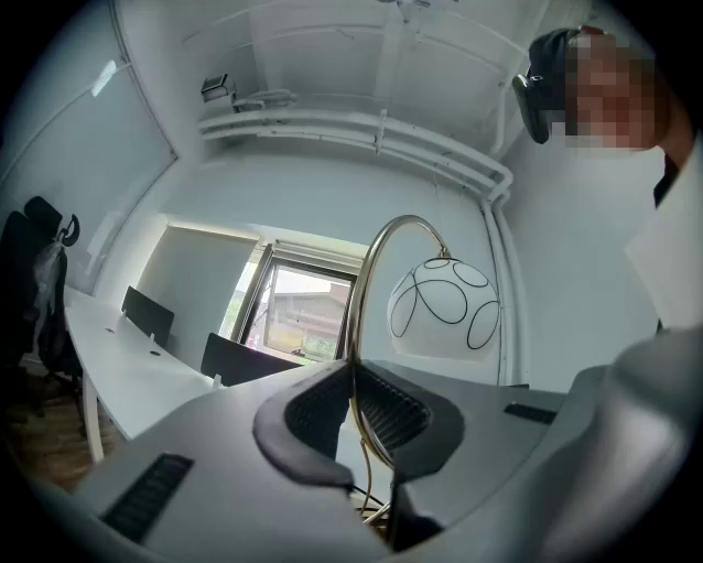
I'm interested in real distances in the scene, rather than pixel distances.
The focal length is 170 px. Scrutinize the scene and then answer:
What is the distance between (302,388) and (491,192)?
201.4 centimetres

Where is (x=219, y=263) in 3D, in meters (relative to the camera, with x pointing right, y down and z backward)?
(-0.973, -0.129, -1.038)

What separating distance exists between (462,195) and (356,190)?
3.607 feet

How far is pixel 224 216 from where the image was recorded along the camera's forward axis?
103.5 cm

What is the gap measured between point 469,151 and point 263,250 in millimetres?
1912

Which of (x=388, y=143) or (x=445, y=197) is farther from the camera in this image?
(x=445, y=197)

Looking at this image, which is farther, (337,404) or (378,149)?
(378,149)

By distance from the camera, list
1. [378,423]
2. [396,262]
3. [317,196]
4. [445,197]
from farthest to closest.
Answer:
[445,197]
[317,196]
[396,262]
[378,423]

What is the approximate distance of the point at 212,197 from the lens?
1.11 metres

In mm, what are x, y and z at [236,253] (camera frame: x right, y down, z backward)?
(-853, -203, -1080)

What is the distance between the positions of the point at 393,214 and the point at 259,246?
41.16 inches

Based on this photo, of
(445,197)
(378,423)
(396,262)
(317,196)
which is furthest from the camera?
(445,197)

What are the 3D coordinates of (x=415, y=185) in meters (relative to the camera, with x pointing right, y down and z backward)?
(0.592, -0.882, -1.345)

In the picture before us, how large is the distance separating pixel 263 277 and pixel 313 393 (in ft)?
4.09

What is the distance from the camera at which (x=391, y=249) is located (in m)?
1.06

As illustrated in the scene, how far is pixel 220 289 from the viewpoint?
3.198ft

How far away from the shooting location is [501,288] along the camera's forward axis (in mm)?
1002

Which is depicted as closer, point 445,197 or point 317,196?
point 317,196

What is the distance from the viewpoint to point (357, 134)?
1137mm

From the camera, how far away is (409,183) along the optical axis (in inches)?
52.98

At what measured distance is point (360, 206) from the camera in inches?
45.55

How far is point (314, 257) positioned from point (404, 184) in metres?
1.04

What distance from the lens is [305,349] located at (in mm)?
1074
